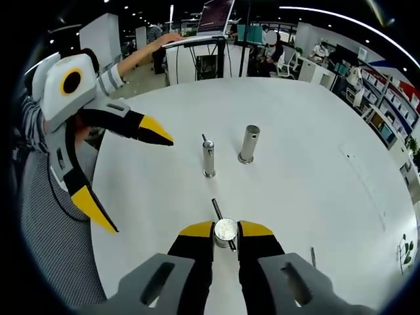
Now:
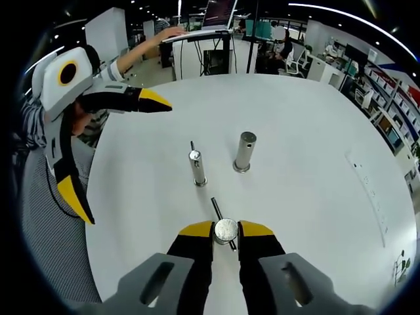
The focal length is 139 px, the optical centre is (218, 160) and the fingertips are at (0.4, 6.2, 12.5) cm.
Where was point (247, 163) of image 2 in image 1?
[251, 155]
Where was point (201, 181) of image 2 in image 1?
[211, 172]
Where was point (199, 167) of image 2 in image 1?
[212, 156]
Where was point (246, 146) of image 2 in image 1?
[252, 137]
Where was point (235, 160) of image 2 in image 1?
[240, 152]
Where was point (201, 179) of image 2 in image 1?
[211, 170]
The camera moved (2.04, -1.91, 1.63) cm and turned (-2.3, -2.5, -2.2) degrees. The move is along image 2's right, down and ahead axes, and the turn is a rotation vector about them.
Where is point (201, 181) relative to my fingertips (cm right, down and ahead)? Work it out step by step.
Match in image 1: (211, 172)
Lens distortion: small
Corrected for the turn = (211, 172) rotated by (2.3, 2.5, 2.2) degrees = (217, 166)
Disparity in x = 217 - 201 = 16 px
Pixels from centre = 217 - 218 = -1 px
Depth = (focal length × move right - pixels from centre × move ahead) / disparity = (139 × 2.04 - (-1) × 1.63) / 16 = (283.56 - (-1.63)) / 16 = 285.19 / 16 = 17.8 cm
Right of the camera = (x - centre x) × depth / focal length = (201 - 218) × 17.8 / 139 = -2.2 cm
Down from the camera = (y - centre y) × depth / focal length = (181 - 160) × 17.8 / 139 = 2.7 cm
From the fingertips = (right, down, depth) - fingertips = (-2.2, 2.7, 17.8) - (0.4, 6.2, 12.5) = (-2.6, -3.5, 5.3) cm
Would closing now pinch that exact spot? no
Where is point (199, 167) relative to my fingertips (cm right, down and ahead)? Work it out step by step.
Match in image 1: (212, 156)
Lens distortion: small
Corrected for the turn = (212, 156) rotated by (2.3, 2.5, 2.2) degrees = (218, 150)
Disparity in x = 218 - 199 = 19 px
Pixels from centre = 218 - 218 = 0 px
Depth = (focal length × move right - pixels from centre × move ahead) / disparity = (139 × 2.04 - 0 × 1.63) / 19 = (283.56 - 0) / 19 = 283.56 / 19 = 14.9 cm
Right of the camera = (x - centre x) × depth / focal length = (199 - 218) × 14.9 / 139 = -2.0 cm
Down from the camera = (y - centre y) × depth / focal length = (167 - 160) × 14.9 / 139 = 0.8 cm
From the fingertips = (right, down, depth) - fingertips = (-2.0, 0.8, 14.9) - (0.4, 6.2, 12.5) = (-2.4, -5.4, 2.4) cm
Would closing now pinch that exact spot? no
